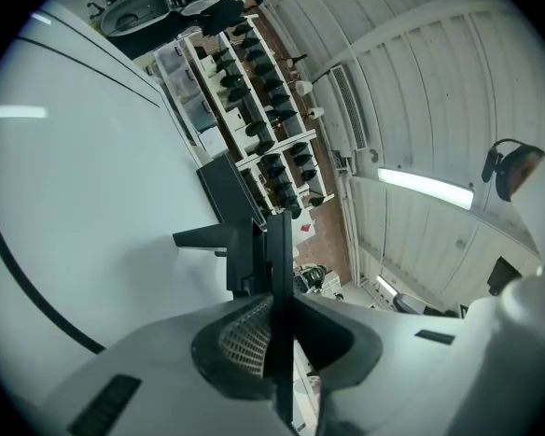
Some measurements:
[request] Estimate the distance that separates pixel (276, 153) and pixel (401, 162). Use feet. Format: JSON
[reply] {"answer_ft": 5.9}
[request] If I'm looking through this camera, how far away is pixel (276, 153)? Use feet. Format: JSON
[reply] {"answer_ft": 5.7}
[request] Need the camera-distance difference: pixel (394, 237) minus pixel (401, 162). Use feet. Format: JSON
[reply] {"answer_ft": 2.4}
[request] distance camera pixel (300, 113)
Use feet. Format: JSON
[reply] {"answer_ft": 7.2}
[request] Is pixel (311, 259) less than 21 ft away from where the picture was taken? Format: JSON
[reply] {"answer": true}
